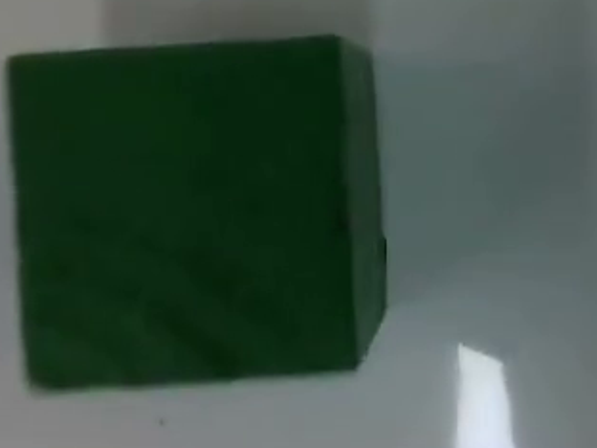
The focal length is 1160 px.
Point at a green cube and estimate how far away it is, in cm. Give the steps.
Position in the image: (199, 228)
Opposite edges: (189, 46), (209, 379)
Apparent size = sqrt((209 - 189)^2 + (379 - 46)^2) = 334 px
Actual size: about 4.9 cm
Depth = focal length * actual size / apparent size = 1160 * 4.9 / 334 = 17.0 cm
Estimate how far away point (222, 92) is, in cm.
17.0
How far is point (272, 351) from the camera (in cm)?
17.1
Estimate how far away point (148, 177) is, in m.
0.171
